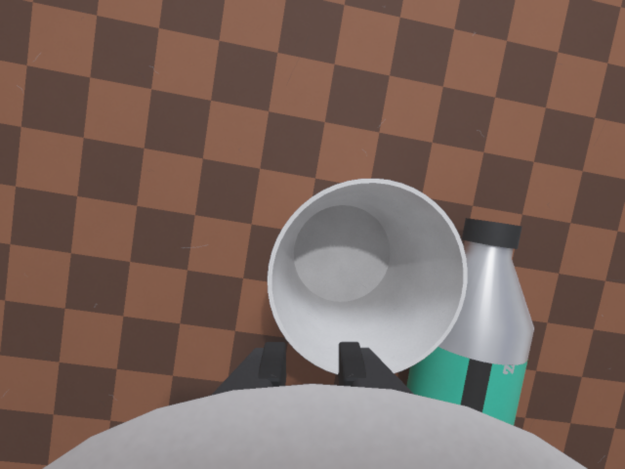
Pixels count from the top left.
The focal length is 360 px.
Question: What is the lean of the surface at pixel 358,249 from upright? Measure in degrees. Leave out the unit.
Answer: 90

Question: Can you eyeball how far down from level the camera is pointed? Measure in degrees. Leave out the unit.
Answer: 83

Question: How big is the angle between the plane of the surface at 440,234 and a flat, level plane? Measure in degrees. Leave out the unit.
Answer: 82

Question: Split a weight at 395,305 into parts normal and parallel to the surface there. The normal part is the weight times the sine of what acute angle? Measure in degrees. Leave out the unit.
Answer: 9

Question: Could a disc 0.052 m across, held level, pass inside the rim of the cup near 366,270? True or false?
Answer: true

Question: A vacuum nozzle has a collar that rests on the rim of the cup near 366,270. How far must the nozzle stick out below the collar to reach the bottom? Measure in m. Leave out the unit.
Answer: 0.075

